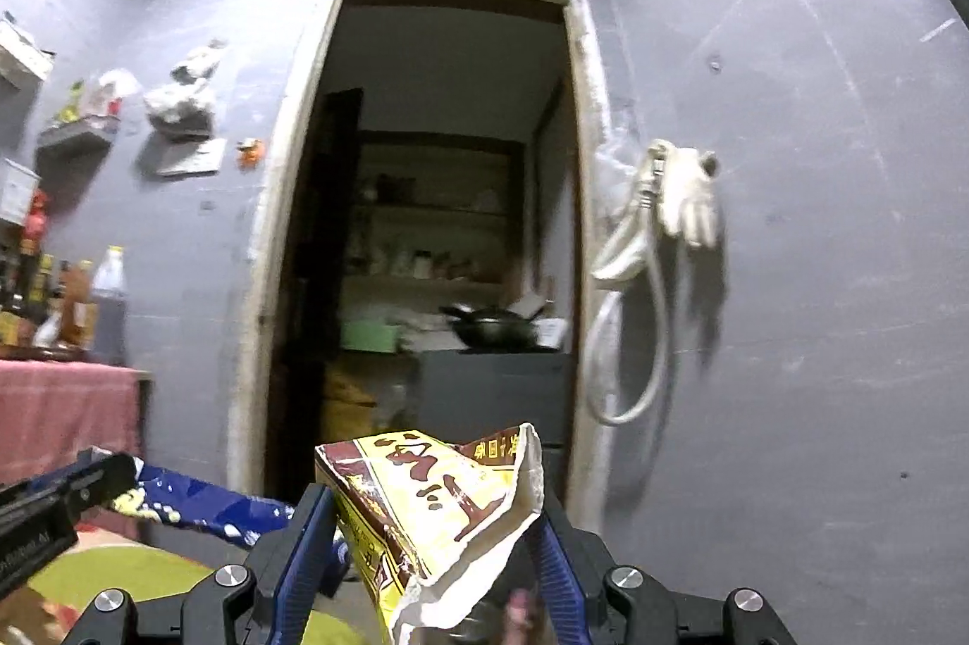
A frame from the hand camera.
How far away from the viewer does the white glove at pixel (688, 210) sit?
About 545 mm.
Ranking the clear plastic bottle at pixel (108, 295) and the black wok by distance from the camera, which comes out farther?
The black wok.
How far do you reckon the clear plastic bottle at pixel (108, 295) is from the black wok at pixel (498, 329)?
About 1112 mm.
